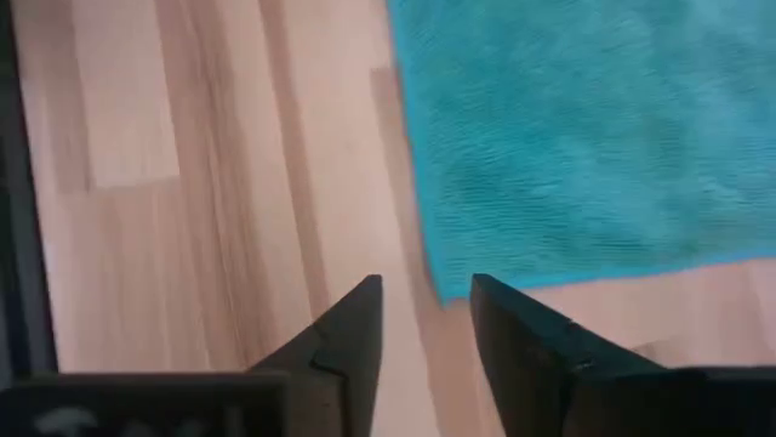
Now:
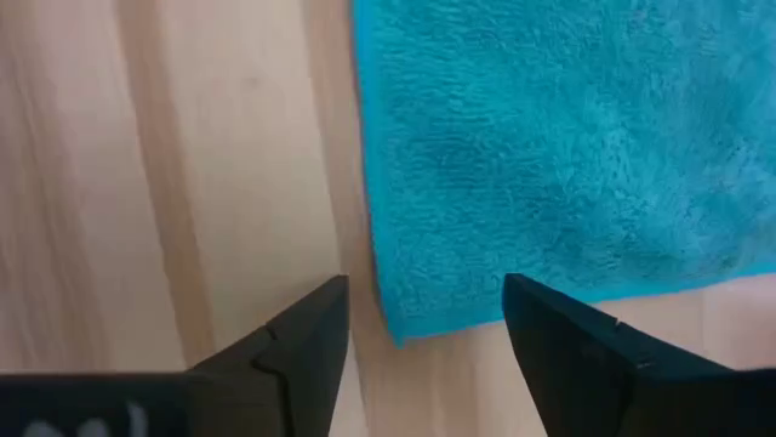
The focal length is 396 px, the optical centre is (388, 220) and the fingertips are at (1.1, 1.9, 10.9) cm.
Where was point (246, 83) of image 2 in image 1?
[346, 144]
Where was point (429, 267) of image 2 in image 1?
[462, 253]
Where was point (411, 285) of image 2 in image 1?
[449, 266]
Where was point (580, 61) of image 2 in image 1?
[553, 113]
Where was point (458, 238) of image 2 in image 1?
[481, 234]
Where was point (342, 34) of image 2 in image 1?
[398, 112]
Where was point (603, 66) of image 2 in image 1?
[570, 114]
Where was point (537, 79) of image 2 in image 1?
[524, 128]
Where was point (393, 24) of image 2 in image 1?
[429, 106]
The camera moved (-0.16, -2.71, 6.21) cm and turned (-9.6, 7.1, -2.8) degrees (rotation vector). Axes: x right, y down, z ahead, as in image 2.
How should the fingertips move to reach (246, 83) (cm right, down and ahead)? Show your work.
In image 1: (346, 144)
Lens distortion: small
With the camera's turn undone = (346, 144) rotated by (9.6, -7.1, 2.8) degrees = (298, 66)
Shift in x = 298 - 246 = 52 px
Pixels from centre = 298 - 388 = -90 px
Depth = (focal length * move right - pixels from centre * move ahead) / shift = (396 * (-0.16) - (-90) * 6.21) / 52 = (-63.36 - (-558.9)) / 52 = 495.54 / 52 = 9.5 cm
Right of the camera = (x - centre x) * depth / focal length = (246 - 388) * 9.5 / 396 = -3.4 cm
Down from the camera = (y - centre y) * depth / focal length = (83 - 220) * 9.5 / 396 = -3.3 cm
Offset = (right, down, depth) - fingertips = (-3.4, -3.3, 9.5) - (1.1, 1.9, 10.9) = (-4.5, -5.2, -1.4) cm
Would the fingertips close on that exact spot? no
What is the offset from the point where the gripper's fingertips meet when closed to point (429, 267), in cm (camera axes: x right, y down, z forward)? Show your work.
In image 1: (462, 253)
Lens distortion: small
With the camera's turn undone = (462, 253) rotated by (9.6, -7.1, 2.8) degrees = (412, 189)
Shift in y = 189 - 267 = -78 px
Pixels from centre = 189 - 220 = -31 px
Depth = (focal length * move down - pixels from centre * move ahead) / shift = (396 * (-2.71) - (-31) * 6.21) / (-78) = (-1073.16 - (-192.51)) / (-78) = -880.65 / (-78) = 11.3 cm
Right of the camera = (x - centre x) * depth / focal length = (429 - 388) * 11.3 / 396 = 1.2 cm
Down from the camera = (y - centre y) * depth / focal length = (267 - 220) * 11.3 / 396 = 1.3 cm
Offset = (right, down, depth) - fingertips = (1.2, 1.3, 11.3) - (1.1, 1.9, 10.9) = (0.1, -0.6, 0.4) cm
Would the fingertips close on that exact spot? yes
